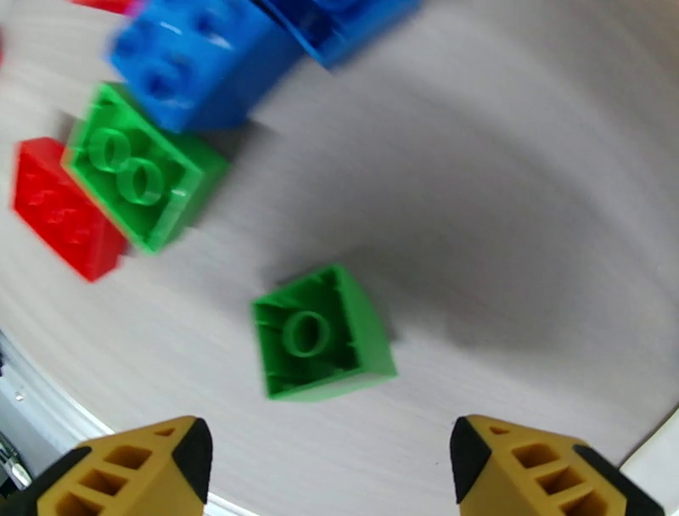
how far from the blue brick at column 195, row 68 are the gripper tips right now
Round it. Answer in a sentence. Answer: I estimate 0.10 metres.
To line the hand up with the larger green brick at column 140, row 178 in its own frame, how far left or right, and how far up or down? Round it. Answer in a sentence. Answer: You'd move 0.06 metres left and 0.07 metres up.
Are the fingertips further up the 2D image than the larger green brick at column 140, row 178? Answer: No.
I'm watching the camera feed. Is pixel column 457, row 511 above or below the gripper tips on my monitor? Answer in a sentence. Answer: Pixel column 457, row 511 appears below the gripper tips in the 2D image.
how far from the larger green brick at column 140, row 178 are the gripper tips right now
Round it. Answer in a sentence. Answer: I estimate 0.09 metres.
